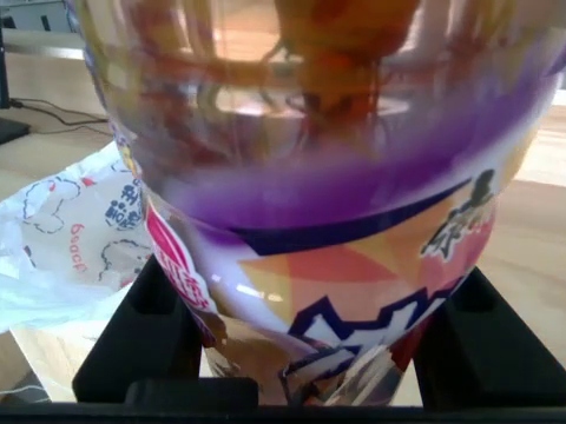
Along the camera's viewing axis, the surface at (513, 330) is 7.7 centimeters out.
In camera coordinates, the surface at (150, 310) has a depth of 8.5 centimeters.
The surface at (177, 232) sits 6.4 centimeters from the camera.
